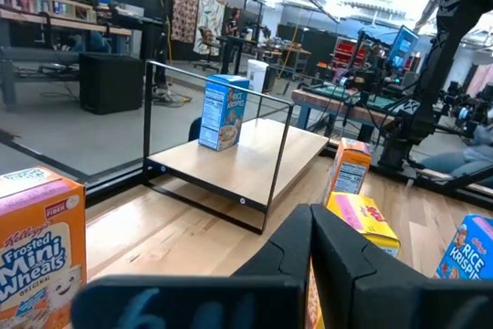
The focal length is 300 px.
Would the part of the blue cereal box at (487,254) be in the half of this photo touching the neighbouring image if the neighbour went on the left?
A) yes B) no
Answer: B) no
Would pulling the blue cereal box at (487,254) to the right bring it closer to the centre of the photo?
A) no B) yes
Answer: A) no
